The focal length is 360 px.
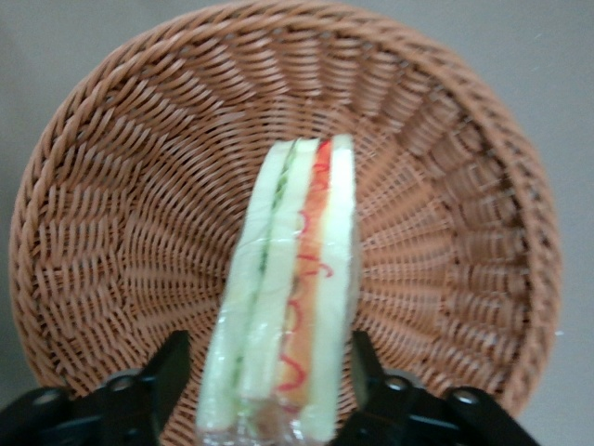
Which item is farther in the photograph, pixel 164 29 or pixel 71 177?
pixel 71 177

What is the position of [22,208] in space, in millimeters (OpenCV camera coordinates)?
(-149, -10, 193)

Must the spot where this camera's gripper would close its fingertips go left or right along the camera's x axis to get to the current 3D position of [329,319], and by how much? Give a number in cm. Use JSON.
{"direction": "right", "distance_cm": 2.3}

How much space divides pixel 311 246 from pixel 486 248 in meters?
0.115

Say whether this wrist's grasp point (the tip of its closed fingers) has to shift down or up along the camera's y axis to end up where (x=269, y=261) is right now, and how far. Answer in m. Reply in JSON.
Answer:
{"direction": "up", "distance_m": 0.038}

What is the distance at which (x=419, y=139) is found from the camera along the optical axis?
0.209m

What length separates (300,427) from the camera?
0.393ft

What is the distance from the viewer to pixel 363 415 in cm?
9.0

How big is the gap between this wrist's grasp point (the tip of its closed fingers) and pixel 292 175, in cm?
8.1

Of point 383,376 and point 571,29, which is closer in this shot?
point 383,376

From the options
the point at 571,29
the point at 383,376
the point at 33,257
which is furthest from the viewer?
the point at 571,29

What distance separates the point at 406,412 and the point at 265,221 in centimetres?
9.6

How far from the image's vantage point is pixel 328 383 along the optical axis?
0.414ft

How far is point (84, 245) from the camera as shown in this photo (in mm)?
221

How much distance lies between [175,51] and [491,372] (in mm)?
243

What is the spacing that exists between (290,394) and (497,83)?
0.222 metres

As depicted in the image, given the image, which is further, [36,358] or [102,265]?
[102,265]

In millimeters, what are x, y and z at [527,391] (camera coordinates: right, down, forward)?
(121, 87, 190)

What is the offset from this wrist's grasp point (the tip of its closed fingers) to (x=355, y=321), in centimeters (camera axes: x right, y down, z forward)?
(4.8, 0.8, 6.7)

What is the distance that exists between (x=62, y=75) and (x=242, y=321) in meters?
0.213

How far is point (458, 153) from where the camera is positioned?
0.195 metres

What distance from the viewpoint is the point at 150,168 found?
22.9 centimetres

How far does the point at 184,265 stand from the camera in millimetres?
234

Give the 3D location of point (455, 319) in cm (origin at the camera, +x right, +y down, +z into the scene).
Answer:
(9.9, 5.8, 22.7)

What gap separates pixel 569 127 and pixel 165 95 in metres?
0.250

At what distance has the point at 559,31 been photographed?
0.222 metres

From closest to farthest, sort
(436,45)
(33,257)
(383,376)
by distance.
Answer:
(383,376) < (436,45) < (33,257)
